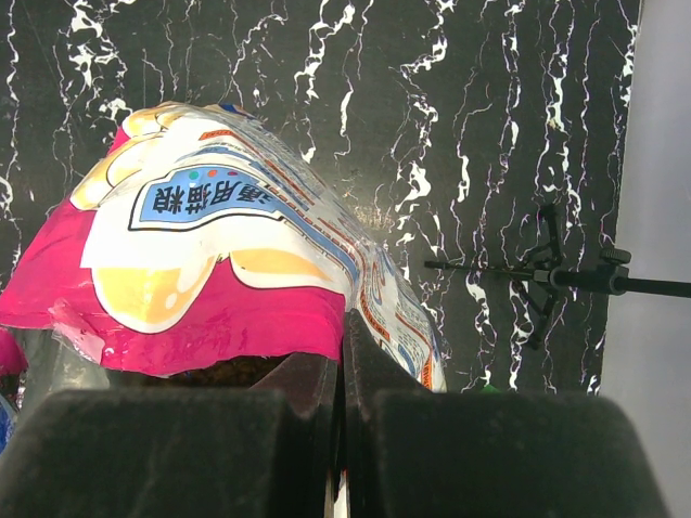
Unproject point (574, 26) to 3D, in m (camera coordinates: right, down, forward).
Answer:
(0.271, -0.275, 0.499)

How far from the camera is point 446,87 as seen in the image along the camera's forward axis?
473mm

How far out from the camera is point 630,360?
505 mm

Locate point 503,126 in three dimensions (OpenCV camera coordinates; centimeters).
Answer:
(18.2, -15.2, 48.7)

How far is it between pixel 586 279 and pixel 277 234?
1.033ft

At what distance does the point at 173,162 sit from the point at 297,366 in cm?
12.0

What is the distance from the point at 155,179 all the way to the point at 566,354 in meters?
0.507

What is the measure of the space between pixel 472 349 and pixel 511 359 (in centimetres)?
5.2

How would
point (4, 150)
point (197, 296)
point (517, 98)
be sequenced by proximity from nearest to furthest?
point (197, 296), point (4, 150), point (517, 98)

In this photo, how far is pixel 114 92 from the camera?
0.414m

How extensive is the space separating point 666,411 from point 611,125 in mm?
335

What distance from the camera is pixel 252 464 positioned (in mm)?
31

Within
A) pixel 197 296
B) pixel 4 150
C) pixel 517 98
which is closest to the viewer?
pixel 197 296

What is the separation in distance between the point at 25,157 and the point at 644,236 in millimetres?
676

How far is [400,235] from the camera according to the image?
1.540ft

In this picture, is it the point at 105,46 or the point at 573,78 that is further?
the point at 573,78

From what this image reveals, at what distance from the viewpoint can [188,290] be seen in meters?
0.142

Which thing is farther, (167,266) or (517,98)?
(517,98)

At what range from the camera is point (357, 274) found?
16.2cm

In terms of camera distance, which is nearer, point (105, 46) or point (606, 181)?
point (105, 46)

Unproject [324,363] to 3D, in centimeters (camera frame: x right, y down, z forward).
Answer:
(-0.5, 2.3, 9.5)

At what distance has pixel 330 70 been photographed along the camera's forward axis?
45.0 centimetres

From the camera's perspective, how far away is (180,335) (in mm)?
136
